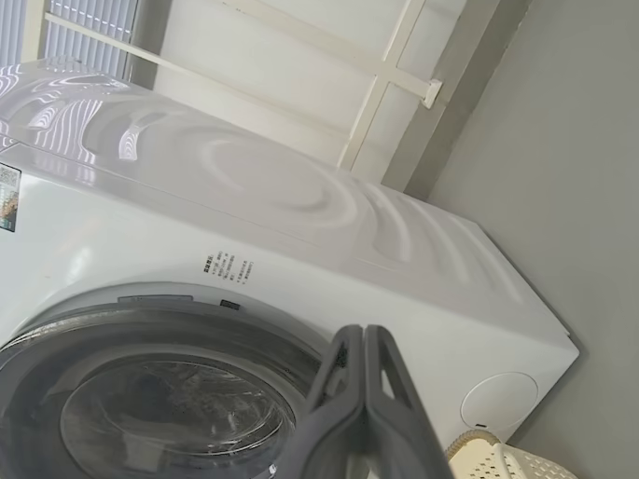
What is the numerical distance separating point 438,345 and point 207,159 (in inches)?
14.50

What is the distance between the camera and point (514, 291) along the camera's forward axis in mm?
615

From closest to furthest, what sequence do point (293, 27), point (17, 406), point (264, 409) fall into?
point (17, 406), point (264, 409), point (293, 27)

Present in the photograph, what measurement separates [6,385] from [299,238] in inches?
13.35

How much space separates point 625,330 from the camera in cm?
51.2

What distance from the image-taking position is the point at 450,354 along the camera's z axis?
0.527 meters

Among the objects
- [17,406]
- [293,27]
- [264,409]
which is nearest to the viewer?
[17,406]

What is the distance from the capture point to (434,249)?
63.5cm

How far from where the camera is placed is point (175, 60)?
1.143 meters

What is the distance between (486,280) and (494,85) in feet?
2.201

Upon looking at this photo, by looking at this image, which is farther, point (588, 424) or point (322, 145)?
point (322, 145)

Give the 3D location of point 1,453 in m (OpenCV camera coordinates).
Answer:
(-0.362, 0.244, 0.519)

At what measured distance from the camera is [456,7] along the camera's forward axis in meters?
1.163

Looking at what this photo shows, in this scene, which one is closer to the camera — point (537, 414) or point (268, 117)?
point (537, 414)

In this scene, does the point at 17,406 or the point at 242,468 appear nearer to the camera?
the point at 17,406

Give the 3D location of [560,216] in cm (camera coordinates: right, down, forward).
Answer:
(38.0, -3.6, 69.9)

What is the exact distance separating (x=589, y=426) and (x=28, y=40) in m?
1.389

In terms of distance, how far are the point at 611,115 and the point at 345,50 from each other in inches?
25.19

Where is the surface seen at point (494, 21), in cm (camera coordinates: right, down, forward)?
(41.3, -51.3, 106.8)

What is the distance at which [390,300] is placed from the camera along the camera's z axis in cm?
49.0

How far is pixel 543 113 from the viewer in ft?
2.763

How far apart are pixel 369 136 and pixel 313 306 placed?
2.691 feet

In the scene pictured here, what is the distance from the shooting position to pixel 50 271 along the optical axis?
0.467m
